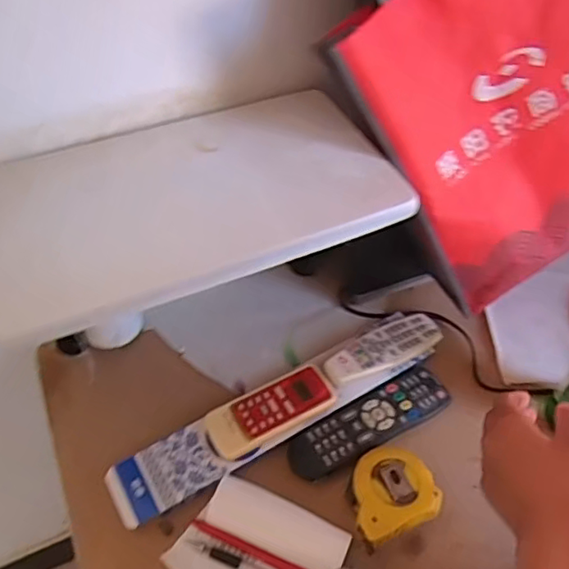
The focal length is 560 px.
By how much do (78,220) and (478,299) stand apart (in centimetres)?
42.3

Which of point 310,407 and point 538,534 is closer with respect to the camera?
point 538,534

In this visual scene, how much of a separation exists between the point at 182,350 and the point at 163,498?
0.583 feet

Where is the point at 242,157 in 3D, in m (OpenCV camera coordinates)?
(-0.039, -0.117, 0.515)

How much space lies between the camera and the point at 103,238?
464mm

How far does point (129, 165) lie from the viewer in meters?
0.497

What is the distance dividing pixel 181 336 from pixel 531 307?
439mm

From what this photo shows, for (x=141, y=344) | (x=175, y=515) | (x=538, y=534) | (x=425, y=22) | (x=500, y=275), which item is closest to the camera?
(x=538, y=534)

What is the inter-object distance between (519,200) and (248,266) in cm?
29.1

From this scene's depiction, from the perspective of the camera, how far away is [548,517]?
1.246 ft

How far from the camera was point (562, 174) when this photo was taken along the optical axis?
54.9cm

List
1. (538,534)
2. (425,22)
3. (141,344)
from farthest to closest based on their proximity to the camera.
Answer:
(141,344)
(425,22)
(538,534)

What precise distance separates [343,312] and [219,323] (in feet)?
0.505

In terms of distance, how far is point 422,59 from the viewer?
1.587ft

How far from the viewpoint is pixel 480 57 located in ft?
1.638

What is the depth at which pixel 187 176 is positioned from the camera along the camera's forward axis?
0.498 meters

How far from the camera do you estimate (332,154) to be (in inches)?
20.54

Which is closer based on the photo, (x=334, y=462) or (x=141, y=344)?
(x=334, y=462)

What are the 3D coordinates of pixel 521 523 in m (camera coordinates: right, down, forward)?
(0.166, 0.168, 0.393)

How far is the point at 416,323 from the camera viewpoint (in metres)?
0.644

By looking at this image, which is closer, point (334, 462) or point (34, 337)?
point (34, 337)

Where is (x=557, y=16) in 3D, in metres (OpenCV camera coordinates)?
(0.235, -0.231, 0.483)

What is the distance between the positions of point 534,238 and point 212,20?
0.386 meters
